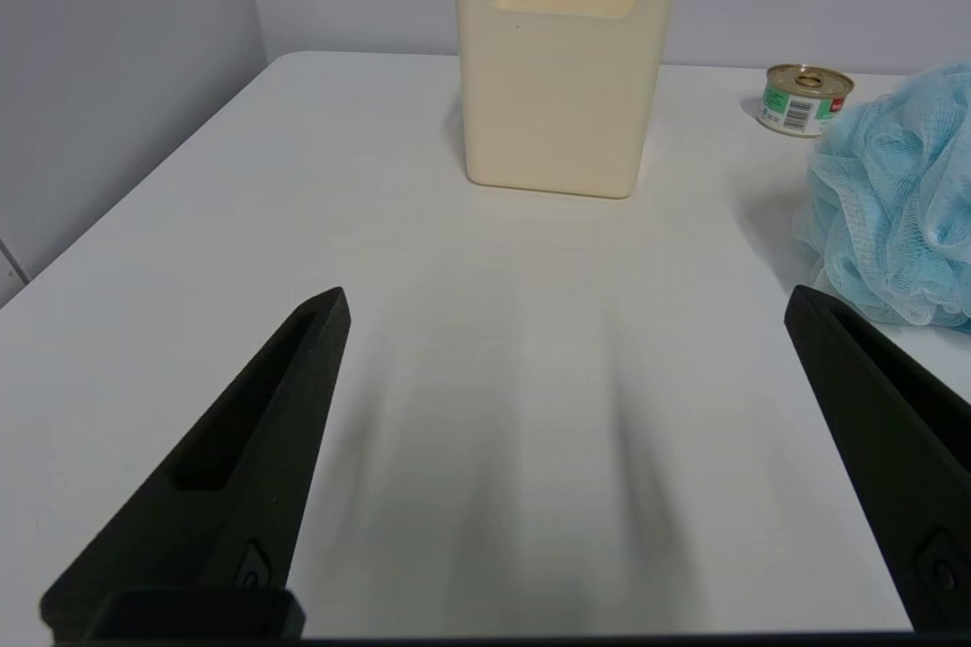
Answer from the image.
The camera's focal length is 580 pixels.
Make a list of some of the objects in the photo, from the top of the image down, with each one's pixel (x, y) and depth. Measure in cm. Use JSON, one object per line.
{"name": "cream plastic container", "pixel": [558, 94], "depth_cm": 32.1}
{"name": "small tin can", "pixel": [798, 100], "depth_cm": 43.8}

